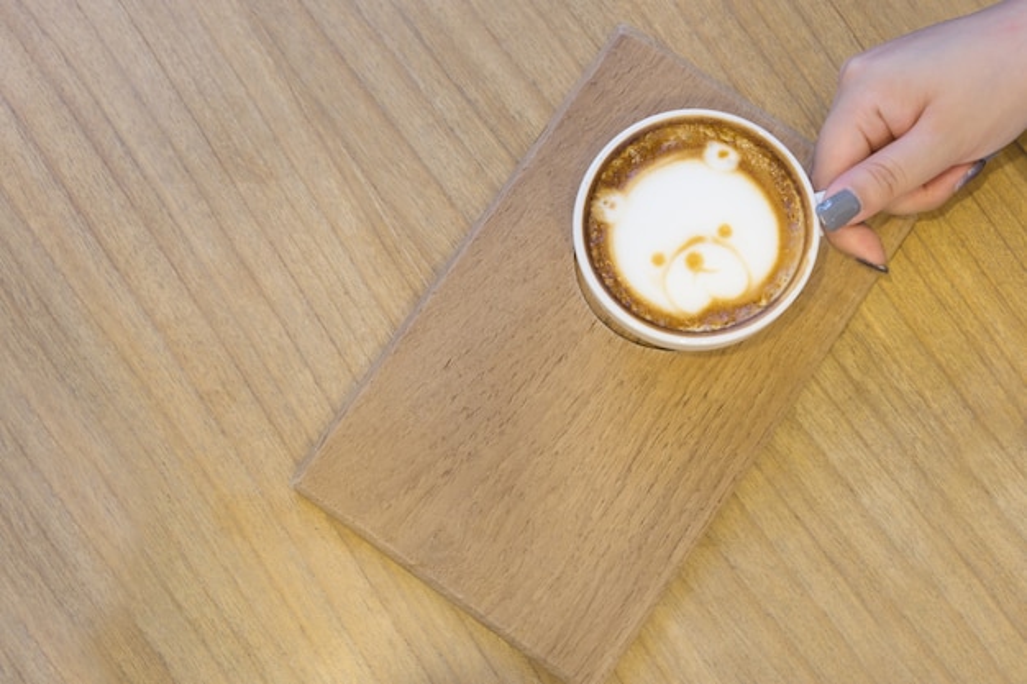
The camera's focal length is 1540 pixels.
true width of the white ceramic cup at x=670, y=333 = 9.0 cm.
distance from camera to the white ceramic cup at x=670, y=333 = 55.1 cm.
